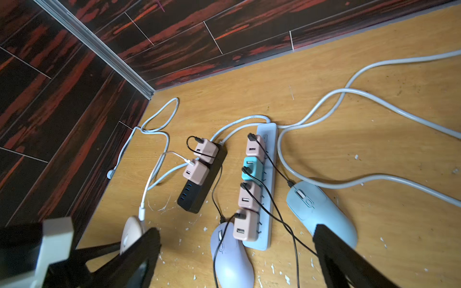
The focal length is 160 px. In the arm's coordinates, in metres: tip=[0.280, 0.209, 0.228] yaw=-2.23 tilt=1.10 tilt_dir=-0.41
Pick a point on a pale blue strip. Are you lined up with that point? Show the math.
Pale blue strip: at (268, 135)
Spot straight below the gripper: (296, 249)
Gap right in the image ≈ -0.016 m
Gap up in the image ≈ 0.197 m
Image right, in the arm's axes = (cos(yaw), sin(yaw)) = (cos(-2.23), sin(-2.23)) = (-0.612, -0.790)
Image up, in the arm's axes = (-sin(yaw), cos(yaw)) = (0.790, -0.612)
Move = gap right × image right + gap up × image up = -0.016 × (-0.612, -0.790) + 0.197 × (0.790, -0.612) = (0.165, -0.108) m
New position = tip + move = (0.280, 0.209) + (0.165, -0.108) = (0.445, 0.101) m
Distance to move = √(0.165² + (-0.108)²) = 0.197 m
Lined up (within 0.02 m)? 0.197 ≥ 0.02, so no
